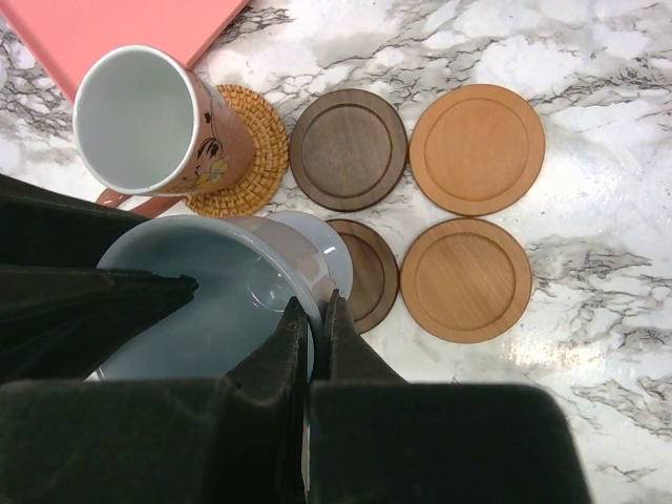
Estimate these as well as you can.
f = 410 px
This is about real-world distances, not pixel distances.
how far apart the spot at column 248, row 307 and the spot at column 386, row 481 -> Roughly 6.8 inches in a straight line.
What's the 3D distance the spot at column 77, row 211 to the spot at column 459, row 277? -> Roughly 9.3 inches in a straight line.
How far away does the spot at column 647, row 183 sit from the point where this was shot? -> Looks like 10.5 inches.
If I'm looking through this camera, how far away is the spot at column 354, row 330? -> That's 4.4 inches.
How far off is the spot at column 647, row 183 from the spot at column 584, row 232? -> I'd say 1.9 inches.
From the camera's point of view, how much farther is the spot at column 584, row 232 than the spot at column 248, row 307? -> Something like 3.3 inches.
